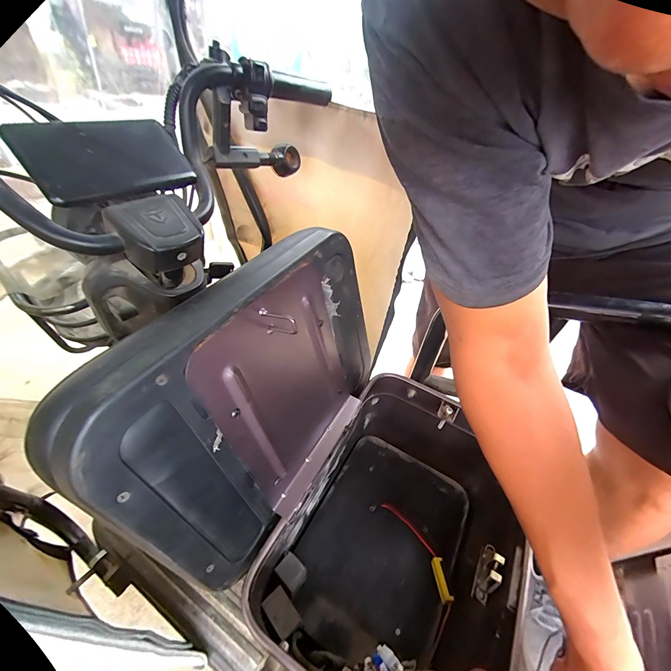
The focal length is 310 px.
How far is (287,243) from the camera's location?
39.4cm

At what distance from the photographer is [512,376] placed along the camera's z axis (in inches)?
10.72

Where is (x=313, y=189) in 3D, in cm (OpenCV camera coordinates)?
(-4.6, -30.3, 63.5)

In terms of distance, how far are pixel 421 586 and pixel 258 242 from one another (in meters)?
0.793

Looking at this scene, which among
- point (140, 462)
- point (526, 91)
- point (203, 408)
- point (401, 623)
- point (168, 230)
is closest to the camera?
point (526, 91)

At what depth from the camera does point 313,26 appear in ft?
1.832

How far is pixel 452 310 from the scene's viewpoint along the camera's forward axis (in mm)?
271

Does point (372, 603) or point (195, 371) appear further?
point (372, 603)

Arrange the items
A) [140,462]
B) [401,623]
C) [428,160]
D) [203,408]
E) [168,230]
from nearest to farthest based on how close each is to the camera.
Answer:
[428,160]
[140,462]
[203,408]
[168,230]
[401,623]

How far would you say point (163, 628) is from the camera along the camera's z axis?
64.8cm

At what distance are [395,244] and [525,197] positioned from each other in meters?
0.368

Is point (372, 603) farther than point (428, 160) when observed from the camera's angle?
Yes

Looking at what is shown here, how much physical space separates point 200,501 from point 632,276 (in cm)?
55.3

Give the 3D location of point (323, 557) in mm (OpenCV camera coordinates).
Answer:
(-22, 408, 563)

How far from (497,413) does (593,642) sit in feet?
0.603

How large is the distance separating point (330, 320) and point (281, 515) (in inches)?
10.47

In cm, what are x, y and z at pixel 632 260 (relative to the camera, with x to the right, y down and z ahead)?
(36.4, -9.2, 37.6)

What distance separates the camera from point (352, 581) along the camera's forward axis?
0.537 meters

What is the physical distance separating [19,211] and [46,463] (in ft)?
0.814

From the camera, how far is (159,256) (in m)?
0.330

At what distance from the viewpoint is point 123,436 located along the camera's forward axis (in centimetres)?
23.3

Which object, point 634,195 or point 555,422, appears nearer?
point 555,422

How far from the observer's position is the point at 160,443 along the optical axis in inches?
10.22
